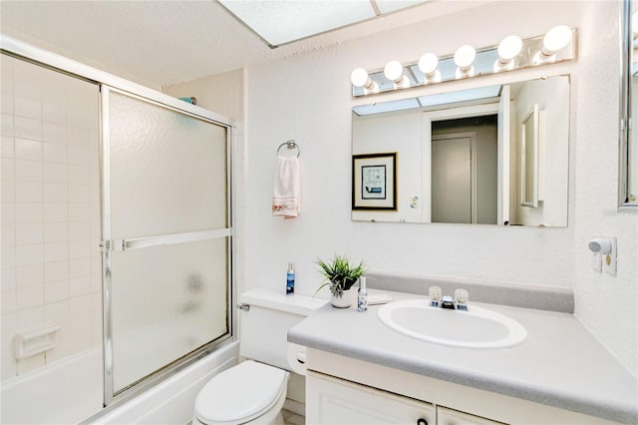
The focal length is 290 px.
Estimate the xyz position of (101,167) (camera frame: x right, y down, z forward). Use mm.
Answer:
(-955, -199, 1281)

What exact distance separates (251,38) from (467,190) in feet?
4.42

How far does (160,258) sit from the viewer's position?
5.13ft

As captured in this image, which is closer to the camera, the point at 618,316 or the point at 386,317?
the point at 618,316

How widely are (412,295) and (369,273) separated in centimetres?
22

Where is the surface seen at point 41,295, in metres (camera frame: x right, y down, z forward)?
(-1.53, 0.46, 1.61)

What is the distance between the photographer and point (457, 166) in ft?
4.44

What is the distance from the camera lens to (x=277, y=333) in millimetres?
1593

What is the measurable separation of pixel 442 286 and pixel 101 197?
5.15ft

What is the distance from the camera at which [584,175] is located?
105 centimetres

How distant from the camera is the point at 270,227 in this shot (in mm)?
1827

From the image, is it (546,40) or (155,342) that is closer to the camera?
(546,40)

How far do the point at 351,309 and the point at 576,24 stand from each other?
1.43 metres

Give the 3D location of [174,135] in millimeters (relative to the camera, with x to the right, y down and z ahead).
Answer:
(-803, -431, 1629)

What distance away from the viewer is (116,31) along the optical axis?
1.52m

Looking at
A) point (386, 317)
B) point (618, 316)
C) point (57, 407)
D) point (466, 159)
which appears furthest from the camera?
point (57, 407)

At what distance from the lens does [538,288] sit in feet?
3.85

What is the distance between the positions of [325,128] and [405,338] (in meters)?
1.16

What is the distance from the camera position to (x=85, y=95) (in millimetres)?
1770

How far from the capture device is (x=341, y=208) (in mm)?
1615

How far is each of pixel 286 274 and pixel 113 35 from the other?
1.61 metres

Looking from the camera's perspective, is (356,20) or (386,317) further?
(356,20)

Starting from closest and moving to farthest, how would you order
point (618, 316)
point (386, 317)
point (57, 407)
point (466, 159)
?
point (618, 316), point (386, 317), point (466, 159), point (57, 407)
